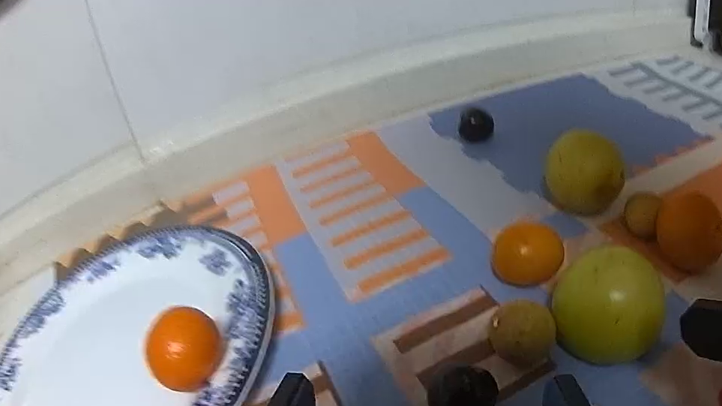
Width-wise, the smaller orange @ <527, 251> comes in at 1.4 in.
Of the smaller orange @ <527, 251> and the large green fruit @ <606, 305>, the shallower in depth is the large green fruit.
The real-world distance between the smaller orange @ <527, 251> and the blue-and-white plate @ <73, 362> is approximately 10.7 in.
